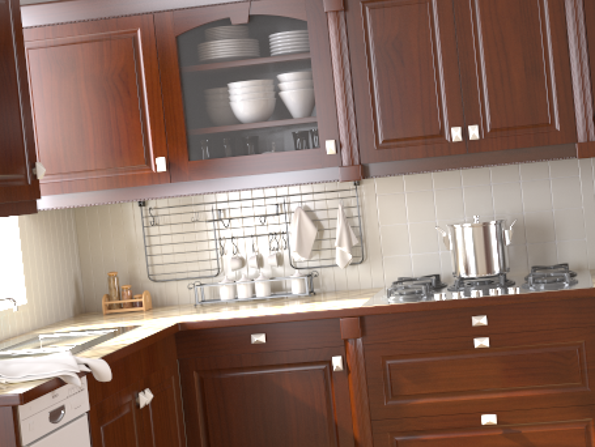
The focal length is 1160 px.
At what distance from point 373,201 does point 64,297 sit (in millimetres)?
1297

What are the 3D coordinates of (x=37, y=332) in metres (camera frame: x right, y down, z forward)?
(-0.95, 0.40, 4.37)

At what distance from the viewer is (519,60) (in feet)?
13.2

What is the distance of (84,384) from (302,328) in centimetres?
94

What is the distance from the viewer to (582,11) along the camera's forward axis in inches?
156

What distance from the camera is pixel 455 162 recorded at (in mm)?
4115

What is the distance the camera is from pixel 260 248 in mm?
4755

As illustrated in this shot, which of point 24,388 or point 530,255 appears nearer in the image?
point 24,388

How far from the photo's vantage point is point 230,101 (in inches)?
168

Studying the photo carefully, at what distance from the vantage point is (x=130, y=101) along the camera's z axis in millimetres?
4355

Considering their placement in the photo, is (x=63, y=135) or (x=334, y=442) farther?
(x=63, y=135)

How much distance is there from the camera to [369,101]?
13.6 ft

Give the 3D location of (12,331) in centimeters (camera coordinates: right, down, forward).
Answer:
(-102, 39, 431)

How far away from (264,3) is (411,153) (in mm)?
765

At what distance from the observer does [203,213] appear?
4.80m

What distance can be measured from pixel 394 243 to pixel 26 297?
1419mm

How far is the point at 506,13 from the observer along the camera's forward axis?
4026 millimetres

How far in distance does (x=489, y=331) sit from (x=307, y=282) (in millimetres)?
869

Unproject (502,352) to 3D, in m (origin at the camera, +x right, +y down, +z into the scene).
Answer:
(0.72, 0.45, 3.99)

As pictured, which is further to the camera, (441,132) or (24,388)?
(441,132)

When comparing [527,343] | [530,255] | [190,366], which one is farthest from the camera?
[530,255]

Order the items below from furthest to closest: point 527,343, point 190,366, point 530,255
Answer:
1. point 530,255
2. point 190,366
3. point 527,343

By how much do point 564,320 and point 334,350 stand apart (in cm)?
82
